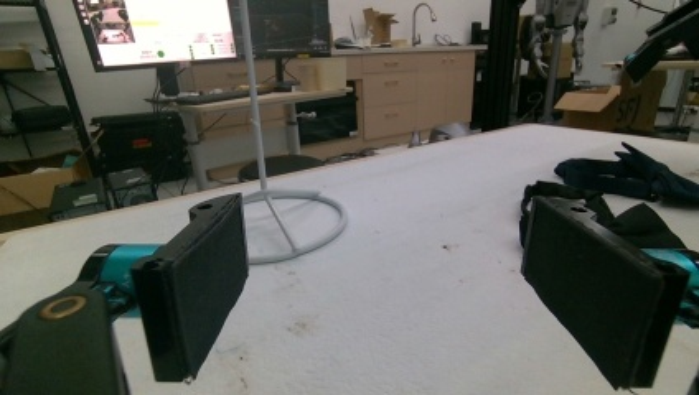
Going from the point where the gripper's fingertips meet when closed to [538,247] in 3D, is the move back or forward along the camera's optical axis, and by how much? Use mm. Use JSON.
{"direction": "back", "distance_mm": 21}

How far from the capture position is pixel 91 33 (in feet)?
4.191

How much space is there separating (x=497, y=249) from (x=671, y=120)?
4265mm

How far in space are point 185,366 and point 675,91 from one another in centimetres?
444.6

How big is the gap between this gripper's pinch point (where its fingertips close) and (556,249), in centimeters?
4.9

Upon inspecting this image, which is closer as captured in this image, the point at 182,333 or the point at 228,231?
the point at 182,333

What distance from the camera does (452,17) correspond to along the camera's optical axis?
3.588 metres

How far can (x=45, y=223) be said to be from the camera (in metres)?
1.898

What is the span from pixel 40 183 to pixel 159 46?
3.511ft

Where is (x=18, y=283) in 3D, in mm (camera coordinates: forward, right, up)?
(252, -235, -61)

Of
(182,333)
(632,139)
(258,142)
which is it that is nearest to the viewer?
(182,333)

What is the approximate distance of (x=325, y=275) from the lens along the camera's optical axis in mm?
242

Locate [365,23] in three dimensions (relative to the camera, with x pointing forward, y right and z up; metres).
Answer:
(3.183, 0.135, 1.553)

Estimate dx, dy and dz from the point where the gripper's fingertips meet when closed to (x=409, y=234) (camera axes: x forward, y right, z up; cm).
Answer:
(17.8, 3.9, -2.3)

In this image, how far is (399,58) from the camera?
3064mm

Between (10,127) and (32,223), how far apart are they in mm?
721

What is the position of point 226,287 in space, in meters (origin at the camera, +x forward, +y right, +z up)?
(0.086, -0.030, -0.022)

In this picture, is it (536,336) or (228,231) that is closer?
(228,231)

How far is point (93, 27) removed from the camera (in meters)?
1.276

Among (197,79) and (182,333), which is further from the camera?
(197,79)

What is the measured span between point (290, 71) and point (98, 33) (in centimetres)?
93.7

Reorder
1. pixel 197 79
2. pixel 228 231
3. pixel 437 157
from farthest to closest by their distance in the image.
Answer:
pixel 197 79, pixel 437 157, pixel 228 231

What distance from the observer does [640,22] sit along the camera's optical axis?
4330mm

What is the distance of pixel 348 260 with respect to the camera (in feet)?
0.849

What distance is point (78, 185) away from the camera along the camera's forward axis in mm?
1419

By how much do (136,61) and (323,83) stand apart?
783 millimetres

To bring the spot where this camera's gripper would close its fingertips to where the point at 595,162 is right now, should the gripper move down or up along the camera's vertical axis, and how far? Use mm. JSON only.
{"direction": "up", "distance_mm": 46}
